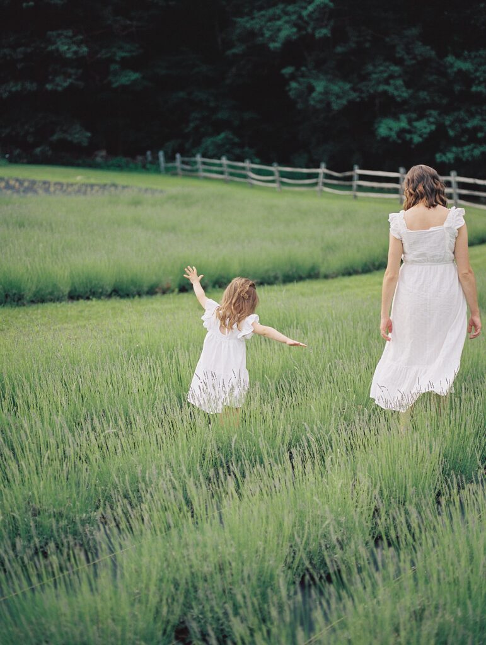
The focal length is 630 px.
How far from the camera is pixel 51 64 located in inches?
1252

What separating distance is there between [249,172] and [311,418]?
25.3 m

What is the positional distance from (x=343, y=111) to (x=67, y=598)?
98.9 feet

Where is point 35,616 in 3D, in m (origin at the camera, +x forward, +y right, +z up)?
(2.34, -0.77, -1.09)

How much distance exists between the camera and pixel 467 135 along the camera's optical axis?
2705cm

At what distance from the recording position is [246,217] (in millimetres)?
15523

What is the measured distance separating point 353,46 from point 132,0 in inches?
533

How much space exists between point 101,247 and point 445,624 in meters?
9.20

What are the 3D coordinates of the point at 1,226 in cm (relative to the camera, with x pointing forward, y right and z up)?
(1180, -453, 180)

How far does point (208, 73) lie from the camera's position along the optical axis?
3394 centimetres

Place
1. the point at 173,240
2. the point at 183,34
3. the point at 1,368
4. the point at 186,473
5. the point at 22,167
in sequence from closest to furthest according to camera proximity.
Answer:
the point at 186,473 < the point at 1,368 < the point at 173,240 < the point at 22,167 < the point at 183,34

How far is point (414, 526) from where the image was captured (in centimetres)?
282

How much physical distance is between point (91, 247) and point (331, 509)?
849 cm

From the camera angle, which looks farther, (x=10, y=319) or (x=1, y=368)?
(x=10, y=319)

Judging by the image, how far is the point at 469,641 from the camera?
224 centimetres

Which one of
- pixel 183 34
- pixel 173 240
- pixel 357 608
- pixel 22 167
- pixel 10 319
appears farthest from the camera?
pixel 183 34

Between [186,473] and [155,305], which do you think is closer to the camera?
[186,473]

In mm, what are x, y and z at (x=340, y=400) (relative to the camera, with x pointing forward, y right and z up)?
(4434, 684, -553)

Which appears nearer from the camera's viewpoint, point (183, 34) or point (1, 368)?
point (1, 368)

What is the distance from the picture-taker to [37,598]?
2.36 metres

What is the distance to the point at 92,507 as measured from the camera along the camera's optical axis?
3295 millimetres

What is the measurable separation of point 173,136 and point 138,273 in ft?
92.4

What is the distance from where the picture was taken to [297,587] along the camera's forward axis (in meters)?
2.67
